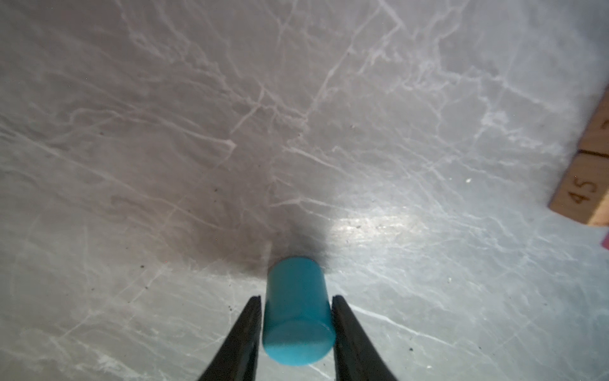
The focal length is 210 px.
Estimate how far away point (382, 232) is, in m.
0.10
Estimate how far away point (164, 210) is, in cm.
9.2
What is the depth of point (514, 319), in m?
0.12
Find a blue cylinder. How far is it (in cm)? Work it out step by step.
Location: (299, 335)
Opposite edges: (264, 311), (330, 311)
Size in the image = 330 − 264 = 66 px
Actual size ≈ 2.6 cm
Distance from the camera = focal length × actual size / size in the image = 210 × 2.6 / 66 = 8.3 cm
